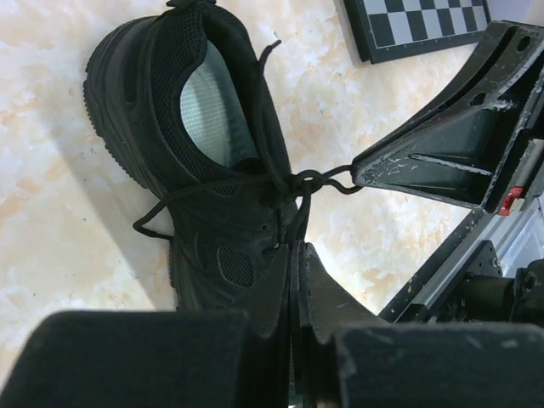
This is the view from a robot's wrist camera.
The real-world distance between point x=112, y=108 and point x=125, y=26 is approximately 5 cm.
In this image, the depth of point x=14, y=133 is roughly 23 cm.
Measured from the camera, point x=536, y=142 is 19 cm away.
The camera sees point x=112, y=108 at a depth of 22 cm.
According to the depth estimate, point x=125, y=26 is 22 cm from the camera.
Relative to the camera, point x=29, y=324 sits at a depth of 23 cm.
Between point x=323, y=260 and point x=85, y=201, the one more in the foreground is point x=85, y=201.
